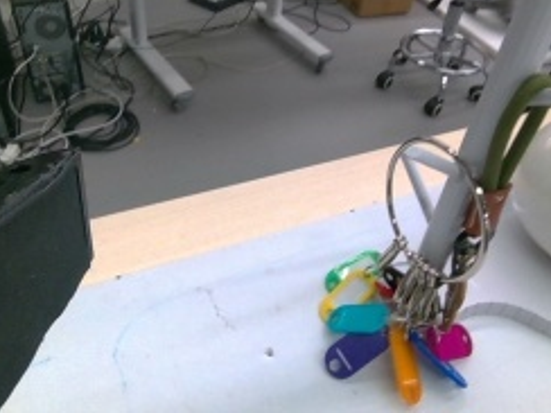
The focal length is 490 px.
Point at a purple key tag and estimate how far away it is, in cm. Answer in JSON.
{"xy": [355, 350], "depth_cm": 31.3}
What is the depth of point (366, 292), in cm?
35.4
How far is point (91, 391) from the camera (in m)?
0.294
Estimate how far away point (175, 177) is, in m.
1.375
